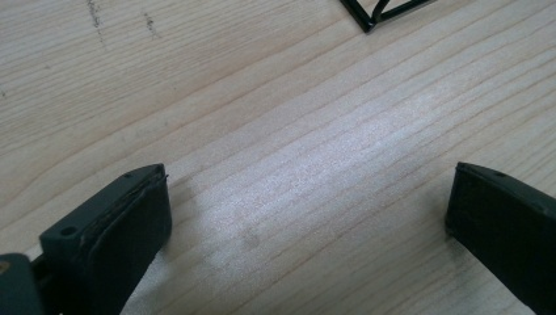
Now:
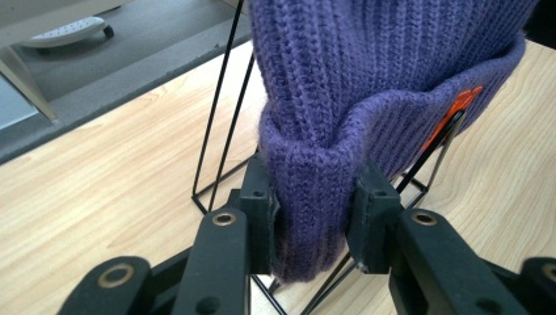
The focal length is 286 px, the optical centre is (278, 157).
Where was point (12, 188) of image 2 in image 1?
out of view
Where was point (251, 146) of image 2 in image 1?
out of view
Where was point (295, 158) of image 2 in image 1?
moved
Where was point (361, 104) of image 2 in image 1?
out of view
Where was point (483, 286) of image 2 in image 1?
on the gripper
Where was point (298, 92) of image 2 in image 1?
moved
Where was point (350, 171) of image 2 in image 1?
moved
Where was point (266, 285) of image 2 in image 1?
out of view
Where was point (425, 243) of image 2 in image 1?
on the gripper
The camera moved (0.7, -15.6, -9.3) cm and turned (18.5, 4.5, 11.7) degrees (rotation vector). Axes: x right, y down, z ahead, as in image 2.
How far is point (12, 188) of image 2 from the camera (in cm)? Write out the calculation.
Same point in image 1: out of view, so can't triangulate
Depth ≈ 31.4 cm
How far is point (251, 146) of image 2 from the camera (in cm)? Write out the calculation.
Same point in image 1: out of view, so can't triangulate
Depth ≈ 34.0 cm
